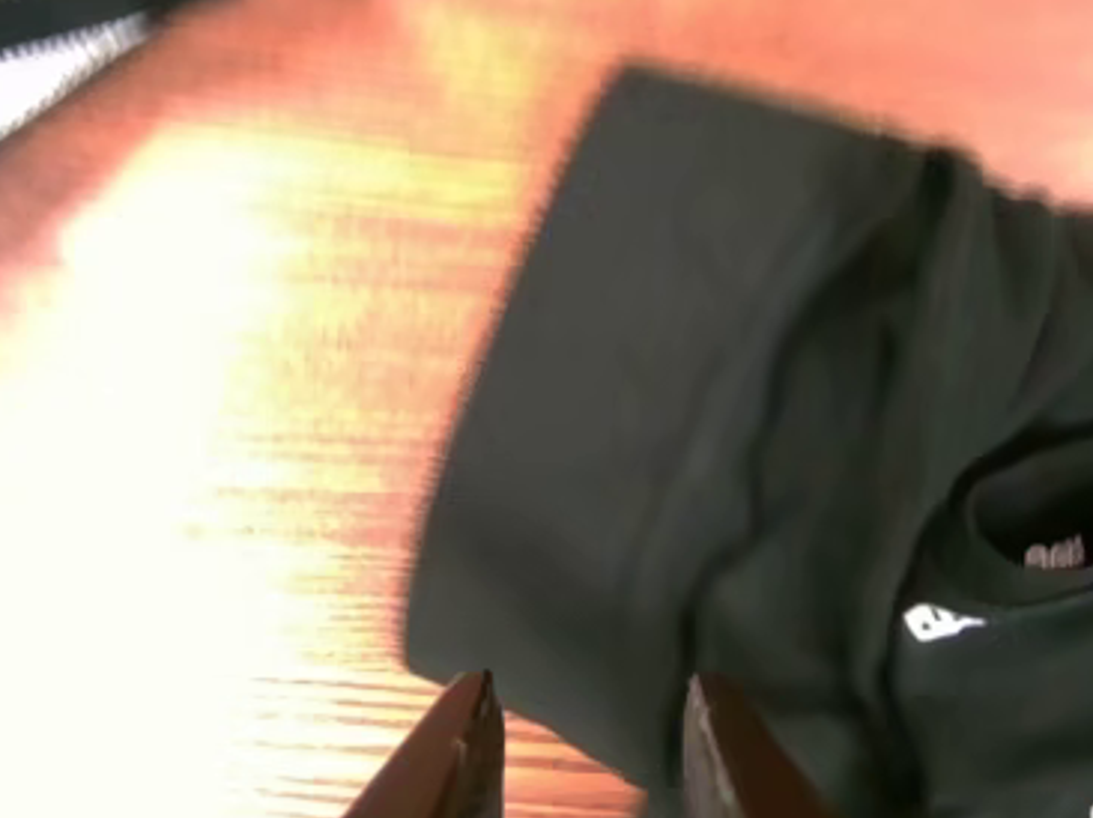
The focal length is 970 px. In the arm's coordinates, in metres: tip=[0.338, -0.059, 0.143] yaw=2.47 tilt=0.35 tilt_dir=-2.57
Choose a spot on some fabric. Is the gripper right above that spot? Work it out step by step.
Fabric: pixel (1040, 479)
Where the gripper would land: (527, 435)
Error right in the image: about 0.139 m
Error up in the image: about -0.014 m
Image right, in the arm's axes = (cos(yaw), sin(yaw)) = (cos(2.47), sin(2.47)) = (-0.783, 0.622)
Image up, in the arm's axes = (-sin(yaw), cos(yaw)) = (-0.622, -0.783)
Move = error right * image right + error up * image up = 0.139 * (-0.783, 0.622) + (-0.014) * (-0.622, -0.783) = (-0.100, 0.097) m
Target = tip + move = (0.338, -0.059) + (-0.100, 0.097) = (0.238, 0.038) m
Distance to move = sqrt((-0.100)^2 + 0.097^2) = 0.139 m
Lined up (within 0.02 m)? 0.139 >= 0.02, so no
